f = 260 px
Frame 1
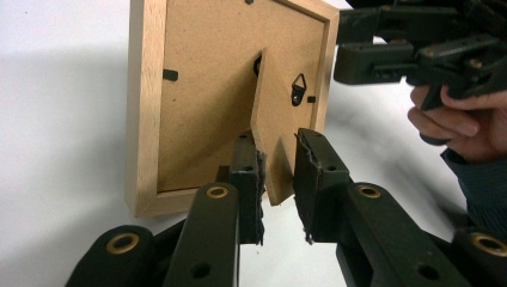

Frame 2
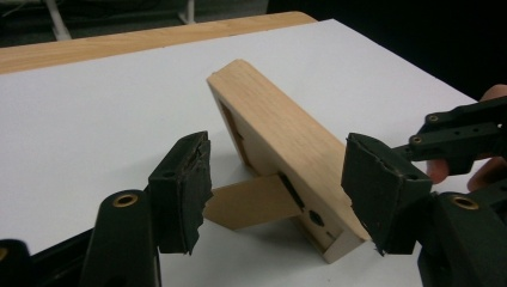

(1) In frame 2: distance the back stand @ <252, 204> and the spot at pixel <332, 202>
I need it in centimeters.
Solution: 9.5
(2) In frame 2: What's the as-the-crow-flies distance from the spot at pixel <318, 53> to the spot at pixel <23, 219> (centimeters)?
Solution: 44.6
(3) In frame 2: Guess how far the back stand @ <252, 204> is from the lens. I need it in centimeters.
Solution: 18.6
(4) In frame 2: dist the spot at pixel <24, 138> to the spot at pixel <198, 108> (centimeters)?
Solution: 16.4
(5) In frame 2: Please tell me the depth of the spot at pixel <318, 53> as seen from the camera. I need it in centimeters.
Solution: 45.8
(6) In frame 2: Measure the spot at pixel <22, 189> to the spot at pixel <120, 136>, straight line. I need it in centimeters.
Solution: 8.5
